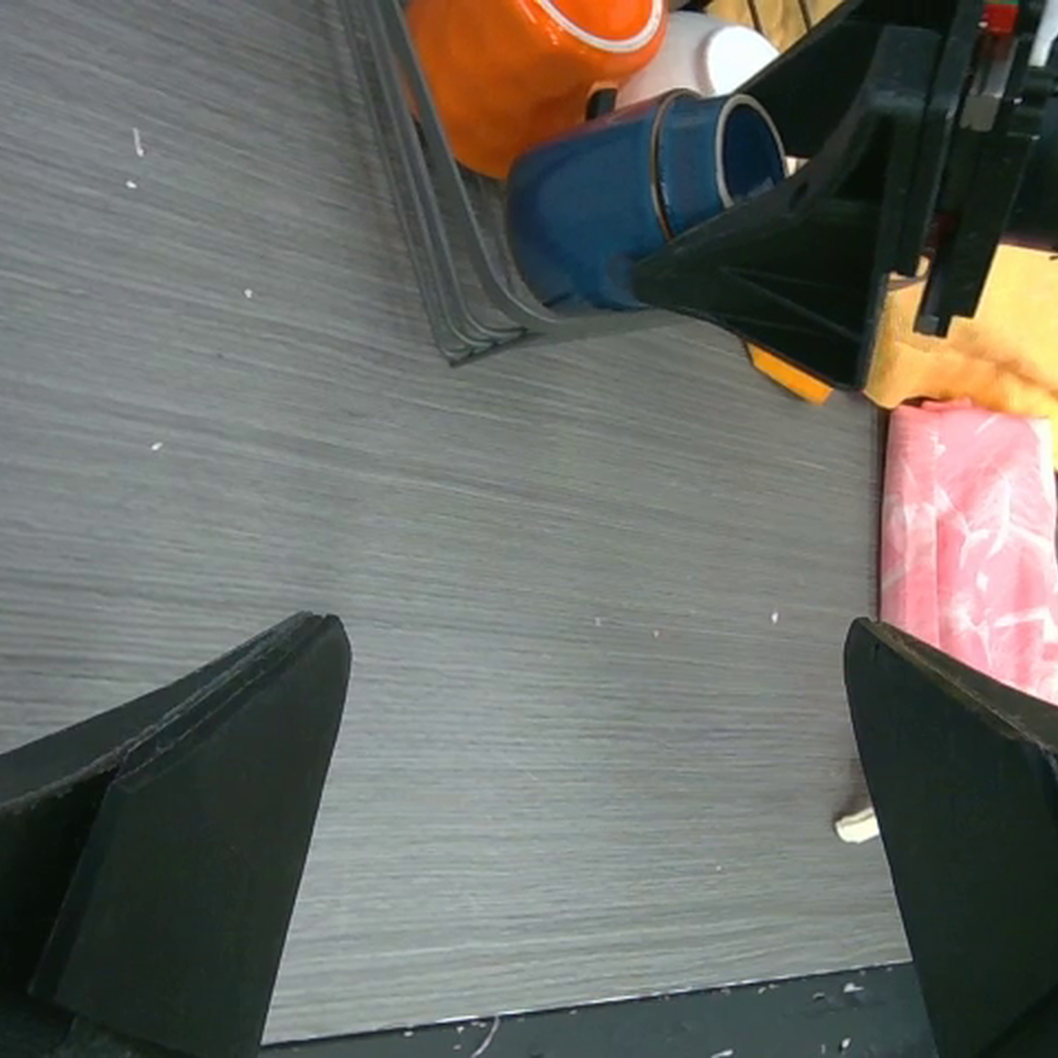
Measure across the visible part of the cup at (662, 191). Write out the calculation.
True size ≈ 9.7 cm
Edge pixels: (517, 264), (777, 134)
Size in the image = √((777 − 517)² + (264 − 134)²) = 291 px
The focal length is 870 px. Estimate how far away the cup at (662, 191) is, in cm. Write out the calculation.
Distance from the camera = focal length × true size ÷ size in the image = 870 × 9.7 ÷ 291 = 29.0 cm
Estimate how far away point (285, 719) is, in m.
0.12
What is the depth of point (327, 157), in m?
0.37
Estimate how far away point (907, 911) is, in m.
0.12
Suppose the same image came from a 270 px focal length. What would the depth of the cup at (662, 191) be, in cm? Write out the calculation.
Distance from the camera = focal length × true size ÷ size in the image = 270 × 9.7 ÷ 291 = 9.0 cm
